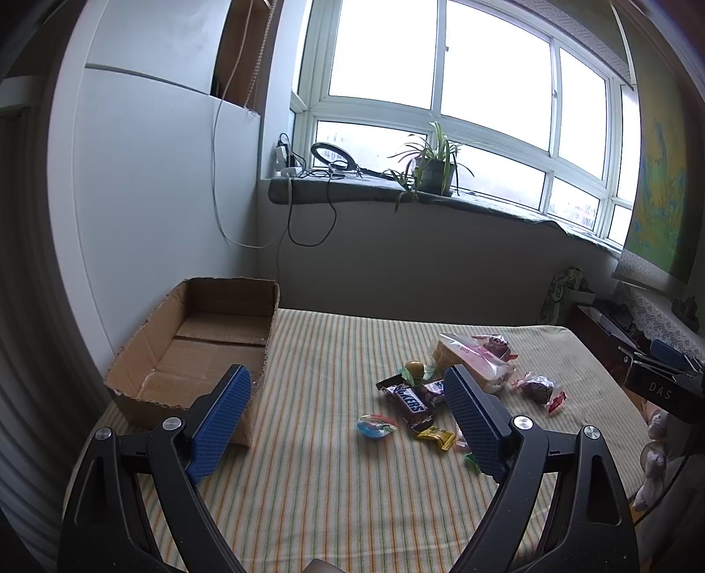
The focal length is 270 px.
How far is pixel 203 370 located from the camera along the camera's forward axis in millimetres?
303

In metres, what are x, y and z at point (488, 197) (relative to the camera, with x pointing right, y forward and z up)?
(0.858, 1.408, 0.576)

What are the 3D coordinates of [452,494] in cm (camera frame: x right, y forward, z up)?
(10.1, 19.1, -19.2)

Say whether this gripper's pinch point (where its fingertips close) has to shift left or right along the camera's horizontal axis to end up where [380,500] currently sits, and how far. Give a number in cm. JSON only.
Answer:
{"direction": "right", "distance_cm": 3.0}

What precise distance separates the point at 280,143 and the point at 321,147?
0.46 m

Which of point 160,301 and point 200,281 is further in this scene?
point 200,281

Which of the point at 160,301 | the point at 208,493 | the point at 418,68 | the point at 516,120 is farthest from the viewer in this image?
the point at 516,120

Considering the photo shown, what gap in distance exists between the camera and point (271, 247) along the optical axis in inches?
31.67

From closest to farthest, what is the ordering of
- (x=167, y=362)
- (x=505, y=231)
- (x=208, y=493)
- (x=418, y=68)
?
(x=208, y=493) → (x=167, y=362) → (x=505, y=231) → (x=418, y=68)

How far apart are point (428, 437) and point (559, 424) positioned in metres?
0.21

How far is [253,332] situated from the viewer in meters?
0.39

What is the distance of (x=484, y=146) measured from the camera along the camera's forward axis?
128.6 cm

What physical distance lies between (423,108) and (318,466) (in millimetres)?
1624

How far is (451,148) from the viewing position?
74.6 cm

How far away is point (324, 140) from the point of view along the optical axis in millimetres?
1350

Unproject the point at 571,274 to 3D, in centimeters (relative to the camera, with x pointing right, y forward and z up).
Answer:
(86.0, 77.5, 6.9)

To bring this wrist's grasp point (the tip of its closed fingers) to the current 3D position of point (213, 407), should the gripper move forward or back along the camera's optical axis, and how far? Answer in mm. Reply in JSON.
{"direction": "back", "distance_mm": 52}

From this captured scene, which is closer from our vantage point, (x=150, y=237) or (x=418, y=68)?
(x=150, y=237)

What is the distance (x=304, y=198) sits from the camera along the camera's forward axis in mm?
751

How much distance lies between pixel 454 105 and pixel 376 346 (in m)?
1.54

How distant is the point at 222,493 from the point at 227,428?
17.0cm

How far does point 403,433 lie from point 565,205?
6.722 ft

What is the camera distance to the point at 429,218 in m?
0.76

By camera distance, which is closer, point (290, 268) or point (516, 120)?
point (290, 268)

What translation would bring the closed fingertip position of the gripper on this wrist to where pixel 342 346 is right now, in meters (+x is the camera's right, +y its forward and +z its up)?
(-0.007, 0.261, -0.043)

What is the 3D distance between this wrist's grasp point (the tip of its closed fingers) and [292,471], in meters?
0.16

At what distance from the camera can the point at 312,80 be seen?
113.7 centimetres
